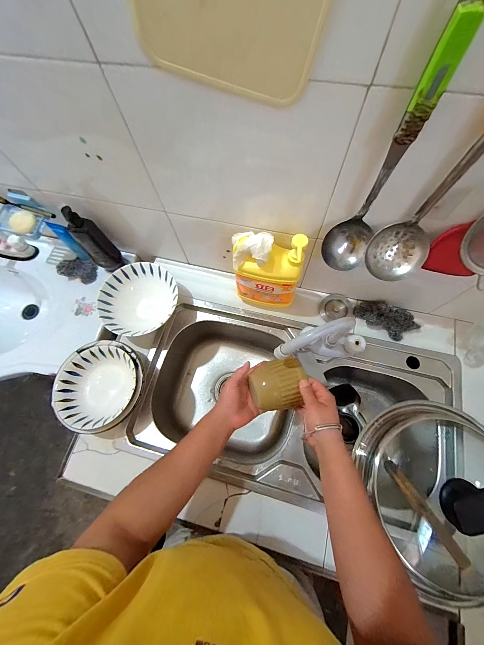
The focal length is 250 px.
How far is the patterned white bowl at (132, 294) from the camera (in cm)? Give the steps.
Opposite edges: (96, 299), (177, 299)
True size ~ 21.6 cm
Size in pixels = 177 - 96 = 81 px
Distance from the camera = focal length * true size / size in pixels = 250 * 21.6 / 81 = 66.7 cm
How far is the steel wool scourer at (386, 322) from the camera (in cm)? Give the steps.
Opposite edges: (358, 300), (411, 332)
True size ~ 15.6 cm
Size in pixels = sqrt((411 - 358)**2 + (332 - 300)**2) = 62 px
Distance from the camera = focal length * true size / size in pixels = 250 * 15.6 / 62 = 62.9 cm
